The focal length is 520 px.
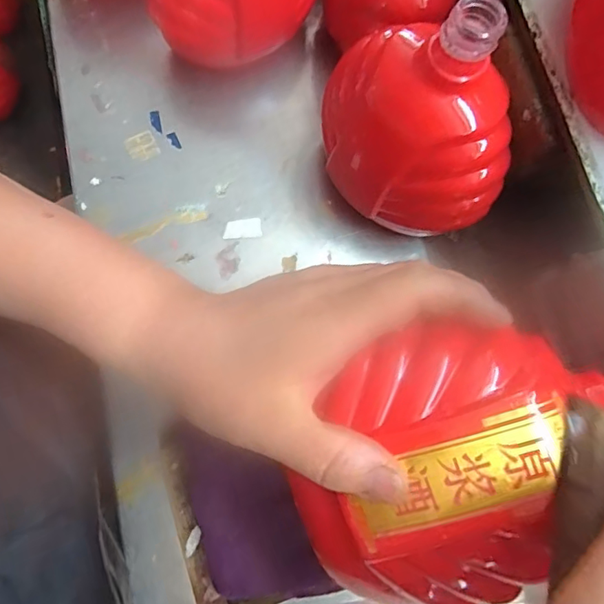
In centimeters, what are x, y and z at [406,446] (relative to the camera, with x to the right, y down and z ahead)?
(4.0, 5.6, 21.6)

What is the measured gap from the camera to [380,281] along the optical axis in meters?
0.222

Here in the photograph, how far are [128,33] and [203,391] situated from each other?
1.117 ft

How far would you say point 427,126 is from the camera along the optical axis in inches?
10.96

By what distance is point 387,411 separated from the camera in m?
0.223

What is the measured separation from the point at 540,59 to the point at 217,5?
0.211m

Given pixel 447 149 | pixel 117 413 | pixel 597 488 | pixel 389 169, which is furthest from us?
pixel 117 413

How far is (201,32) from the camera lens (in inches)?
14.11

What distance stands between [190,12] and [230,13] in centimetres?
2.8

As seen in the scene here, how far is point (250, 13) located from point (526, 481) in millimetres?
328

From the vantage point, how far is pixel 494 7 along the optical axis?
23.3 cm

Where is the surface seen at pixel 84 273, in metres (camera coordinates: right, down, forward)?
(-0.104, -0.014, 0.239)

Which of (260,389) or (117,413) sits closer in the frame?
(260,389)

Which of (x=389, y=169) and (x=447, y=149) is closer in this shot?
(x=447, y=149)

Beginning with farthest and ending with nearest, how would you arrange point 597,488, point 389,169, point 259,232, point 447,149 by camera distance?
1. point 259,232
2. point 389,169
3. point 447,149
4. point 597,488

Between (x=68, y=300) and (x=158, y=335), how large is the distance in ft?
0.157

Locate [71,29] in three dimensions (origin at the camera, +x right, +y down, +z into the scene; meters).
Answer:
(-0.194, -0.229, 0.399)

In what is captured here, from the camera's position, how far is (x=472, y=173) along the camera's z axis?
292 millimetres

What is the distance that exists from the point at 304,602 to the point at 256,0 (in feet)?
1.303

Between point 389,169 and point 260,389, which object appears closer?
point 260,389

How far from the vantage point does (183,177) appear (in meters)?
0.384

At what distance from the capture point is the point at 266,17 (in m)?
0.355

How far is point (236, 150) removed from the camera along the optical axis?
394 millimetres
